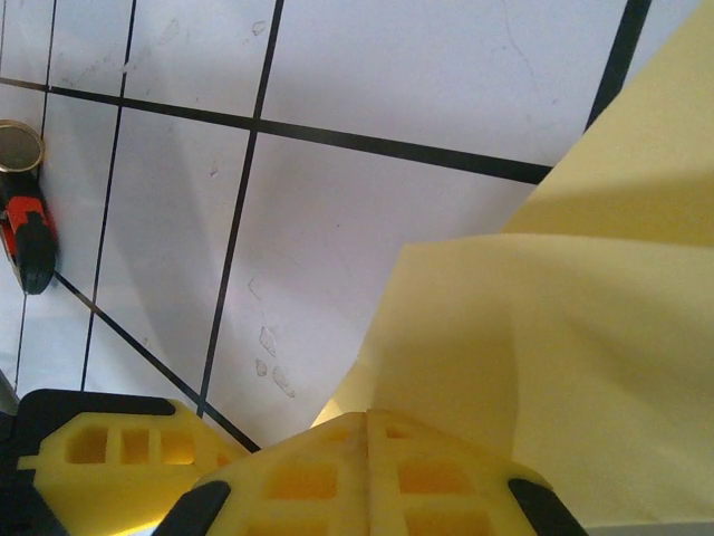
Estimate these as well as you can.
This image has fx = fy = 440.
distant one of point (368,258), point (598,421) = point (368,258)
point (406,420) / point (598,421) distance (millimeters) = 34
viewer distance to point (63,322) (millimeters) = 245
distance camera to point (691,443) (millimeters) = 71
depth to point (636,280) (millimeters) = 74
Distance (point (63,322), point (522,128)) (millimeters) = 258
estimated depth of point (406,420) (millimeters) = 84
